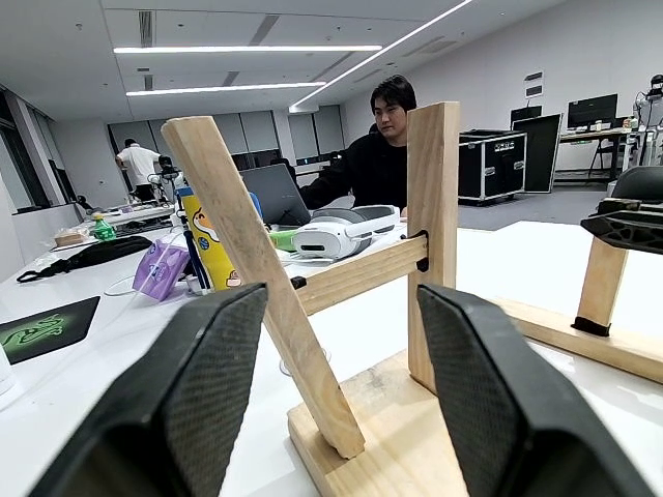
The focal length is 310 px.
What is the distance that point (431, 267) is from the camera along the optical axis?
0.773 feet

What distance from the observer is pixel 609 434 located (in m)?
0.05

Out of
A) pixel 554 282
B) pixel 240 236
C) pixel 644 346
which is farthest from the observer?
pixel 554 282

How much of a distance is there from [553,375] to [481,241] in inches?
25.57

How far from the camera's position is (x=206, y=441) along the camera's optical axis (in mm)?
63

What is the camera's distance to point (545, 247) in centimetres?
55.8

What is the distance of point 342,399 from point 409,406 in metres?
0.07

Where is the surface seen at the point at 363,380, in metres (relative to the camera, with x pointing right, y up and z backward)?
(0.022, -0.095, -0.272)

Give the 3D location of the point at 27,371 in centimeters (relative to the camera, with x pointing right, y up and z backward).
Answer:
(-44.1, -14.2, -44.0)

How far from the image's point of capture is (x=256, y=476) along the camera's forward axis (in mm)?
229

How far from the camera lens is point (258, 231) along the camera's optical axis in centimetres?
15.8

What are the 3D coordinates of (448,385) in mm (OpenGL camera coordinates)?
(27, -29, -79)

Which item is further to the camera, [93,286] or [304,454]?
[93,286]

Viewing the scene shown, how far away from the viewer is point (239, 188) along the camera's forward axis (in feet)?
0.50

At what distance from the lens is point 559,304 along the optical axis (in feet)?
1.25

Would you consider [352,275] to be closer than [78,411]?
Yes

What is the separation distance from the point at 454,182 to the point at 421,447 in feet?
0.60

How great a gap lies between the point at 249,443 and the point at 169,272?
0.45 meters

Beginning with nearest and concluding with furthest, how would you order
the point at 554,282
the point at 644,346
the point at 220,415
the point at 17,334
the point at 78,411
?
the point at 220,415
the point at 644,346
the point at 78,411
the point at 554,282
the point at 17,334

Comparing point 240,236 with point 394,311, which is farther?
point 394,311

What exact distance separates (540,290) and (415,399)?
28.1 centimetres

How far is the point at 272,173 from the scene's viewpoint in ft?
3.41

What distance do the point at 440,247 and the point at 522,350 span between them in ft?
0.57
